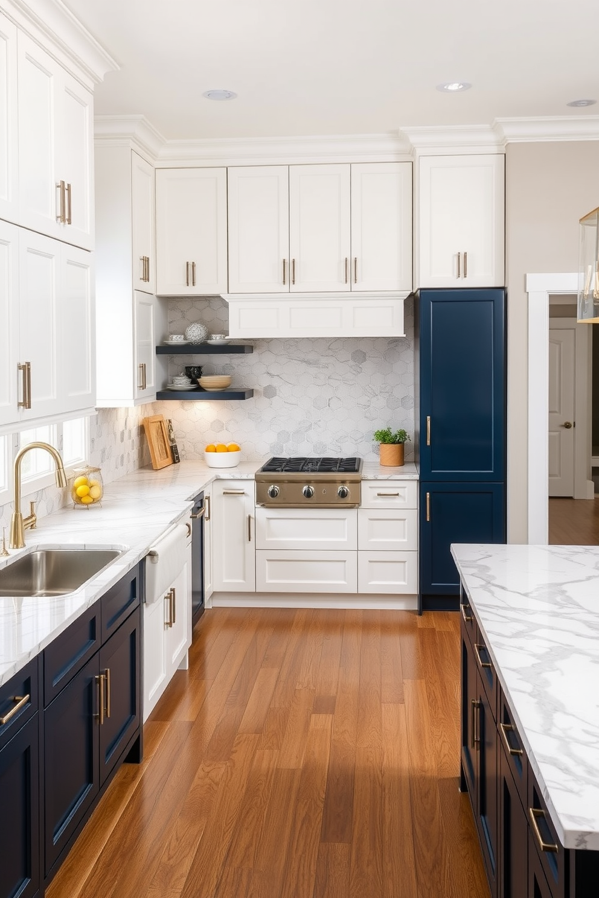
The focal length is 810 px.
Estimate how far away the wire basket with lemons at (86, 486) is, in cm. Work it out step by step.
Edges: (87, 465), (87, 507)
Real span ≈ 20.1 cm
Span in pixels = 507 − 465 = 42 px
Depth = focal length × real span ÷ span in pixels = 810 × 20.1 ÷ 42 = 387.6 cm
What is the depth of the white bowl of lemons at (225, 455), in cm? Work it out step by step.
Edges: (204, 455), (241, 455)
Real span ≈ 23.5 cm
Span in pixels = 241 − 204 = 37 px
Depth = focal length × real span ÷ span in pixels = 810 × 23.5 ÷ 37 = 514.5 cm
